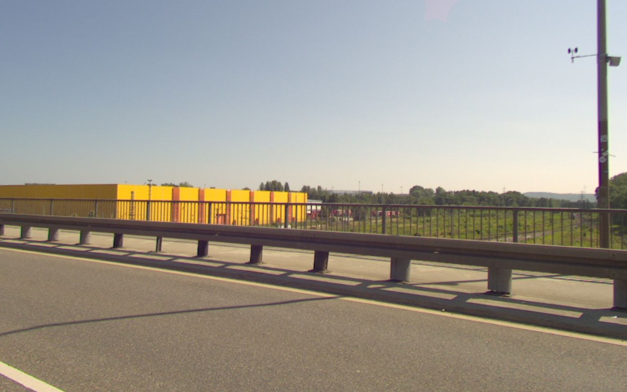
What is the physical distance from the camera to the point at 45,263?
9.85 metres

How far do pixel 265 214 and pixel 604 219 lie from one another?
6.74 meters

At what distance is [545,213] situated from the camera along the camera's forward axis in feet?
28.1

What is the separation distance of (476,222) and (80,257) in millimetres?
7989

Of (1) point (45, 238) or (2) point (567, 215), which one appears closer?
(2) point (567, 215)

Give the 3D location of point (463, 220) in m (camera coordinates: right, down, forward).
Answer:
(2.75, 0.44, 9.54)

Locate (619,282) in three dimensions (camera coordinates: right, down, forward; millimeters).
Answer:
(3136, 861, 5482)

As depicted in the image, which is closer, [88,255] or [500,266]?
[500,266]

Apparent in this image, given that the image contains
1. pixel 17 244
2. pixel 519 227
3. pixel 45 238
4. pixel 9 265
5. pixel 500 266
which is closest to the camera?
pixel 500 266

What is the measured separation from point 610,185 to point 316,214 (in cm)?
545

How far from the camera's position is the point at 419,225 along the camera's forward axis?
983cm

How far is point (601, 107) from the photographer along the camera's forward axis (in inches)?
333

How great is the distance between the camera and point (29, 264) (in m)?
9.78

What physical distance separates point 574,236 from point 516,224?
36.4 inches

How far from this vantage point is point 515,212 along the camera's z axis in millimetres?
8868

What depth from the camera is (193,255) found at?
1060 cm

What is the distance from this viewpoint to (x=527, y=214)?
877cm

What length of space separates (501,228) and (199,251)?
6259mm

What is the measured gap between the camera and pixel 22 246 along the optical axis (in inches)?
474

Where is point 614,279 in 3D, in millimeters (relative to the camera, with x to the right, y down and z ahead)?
(3107, 841, 5514)

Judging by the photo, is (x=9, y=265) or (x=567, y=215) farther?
(x=9, y=265)

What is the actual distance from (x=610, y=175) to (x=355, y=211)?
14.8 feet

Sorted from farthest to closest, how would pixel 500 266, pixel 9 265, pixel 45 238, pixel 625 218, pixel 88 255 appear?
pixel 45 238 > pixel 88 255 > pixel 9 265 > pixel 625 218 > pixel 500 266
